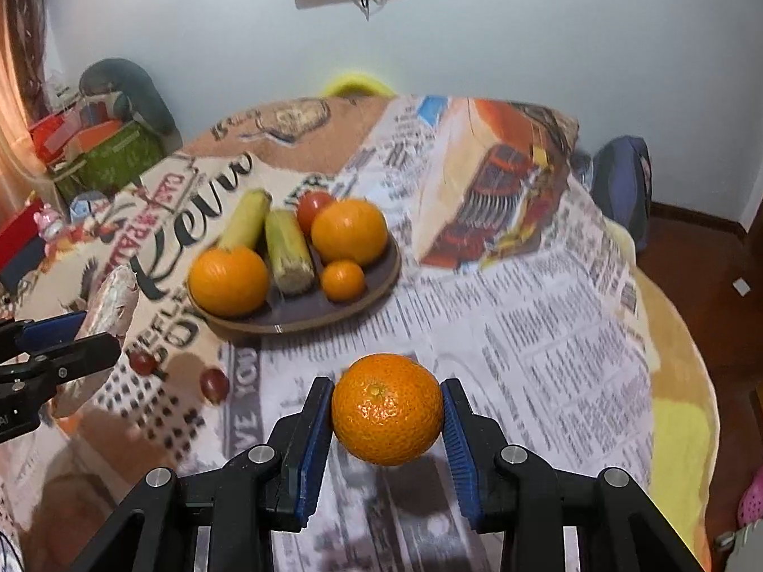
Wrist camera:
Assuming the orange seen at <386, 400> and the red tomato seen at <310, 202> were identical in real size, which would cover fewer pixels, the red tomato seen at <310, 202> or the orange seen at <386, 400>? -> the red tomato
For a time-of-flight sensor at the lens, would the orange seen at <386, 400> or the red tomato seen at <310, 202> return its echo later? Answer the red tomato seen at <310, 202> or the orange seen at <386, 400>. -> the red tomato
